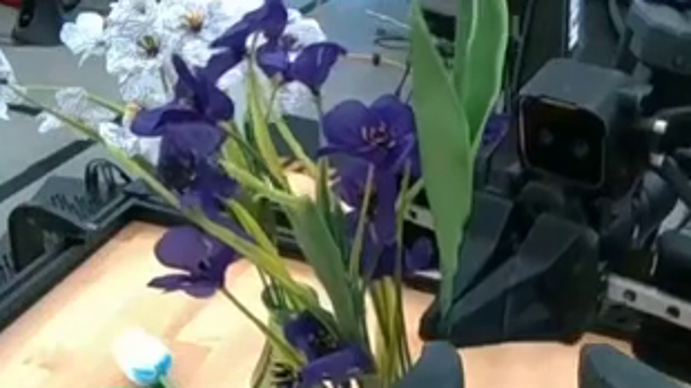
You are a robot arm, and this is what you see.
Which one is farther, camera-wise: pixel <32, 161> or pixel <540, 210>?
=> pixel <32, 161>
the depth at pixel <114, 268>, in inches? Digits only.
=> 28.1
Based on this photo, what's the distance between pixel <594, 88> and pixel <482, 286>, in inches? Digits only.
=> 4.0
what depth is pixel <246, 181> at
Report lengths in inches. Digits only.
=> 9.7
